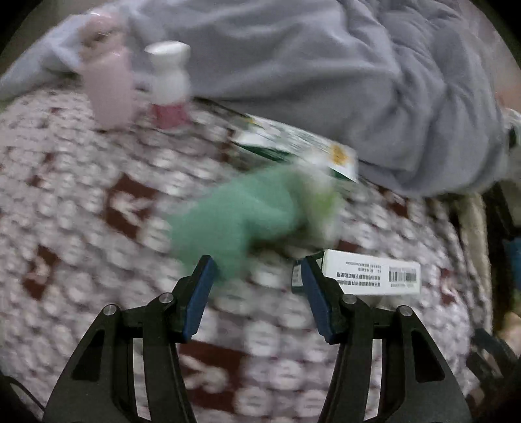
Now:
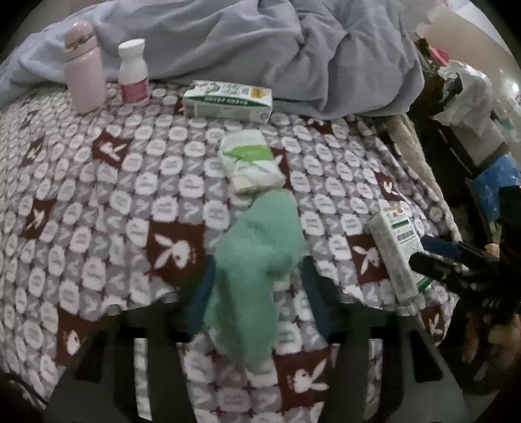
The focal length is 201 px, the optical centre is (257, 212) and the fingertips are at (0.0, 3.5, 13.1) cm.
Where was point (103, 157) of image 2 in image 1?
[117, 218]
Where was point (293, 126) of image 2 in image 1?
[371, 206]
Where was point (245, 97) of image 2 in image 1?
[322, 160]
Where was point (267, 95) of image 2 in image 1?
[352, 163]
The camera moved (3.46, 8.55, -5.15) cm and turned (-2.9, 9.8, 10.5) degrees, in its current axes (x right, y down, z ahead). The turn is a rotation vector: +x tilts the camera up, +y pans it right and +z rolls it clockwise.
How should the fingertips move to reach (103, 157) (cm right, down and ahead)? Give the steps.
Same point in image 1: (117, 218)
Lens distortion: too large to triangulate
Depth ≈ 17.0 cm
Right of the camera ≈ -17.3 cm
Down from the camera ≈ -6.1 cm
Offset = (right, down, depth) - fingertips = (-17.3, -6.1, 17.0) - (0.0, 3.5, 13.1) = (-17.3, -9.6, 3.9) cm
Would the fingertips close on that exact spot? no
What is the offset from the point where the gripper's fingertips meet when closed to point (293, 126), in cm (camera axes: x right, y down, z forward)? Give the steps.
Same point in image 1: (371, 206)
Lens distortion: too large to triangulate
Depth ≈ 26.7 cm
Right of the camera ≈ 5.2 cm
Down from the camera ≈ -12.3 cm
Offset = (right, down, depth) - fingertips = (5.2, -12.3, 26.7) - (0.0, 3.5, 13.1) = (5.2, -15.8, 13.6) cm
Would the fingertips close on that exact spot? no
